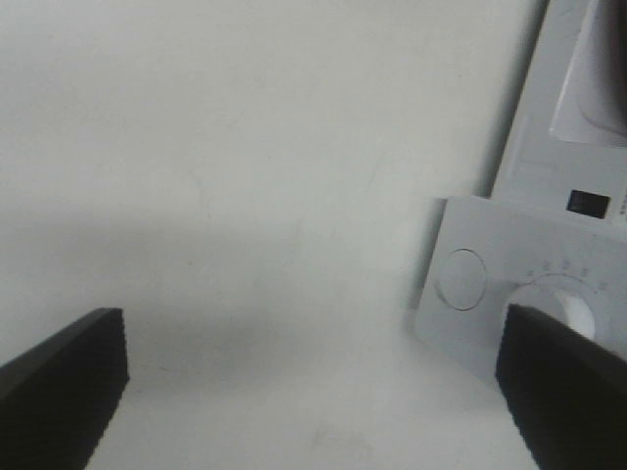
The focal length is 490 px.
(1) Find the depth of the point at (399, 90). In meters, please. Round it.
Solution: 0.29m
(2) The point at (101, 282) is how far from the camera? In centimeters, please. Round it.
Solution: 24cm
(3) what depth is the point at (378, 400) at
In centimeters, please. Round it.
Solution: 34cm
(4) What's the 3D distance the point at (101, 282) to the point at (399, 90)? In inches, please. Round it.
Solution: 8in
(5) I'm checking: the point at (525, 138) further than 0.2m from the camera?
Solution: yes
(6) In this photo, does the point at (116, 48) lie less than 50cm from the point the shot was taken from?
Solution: yes
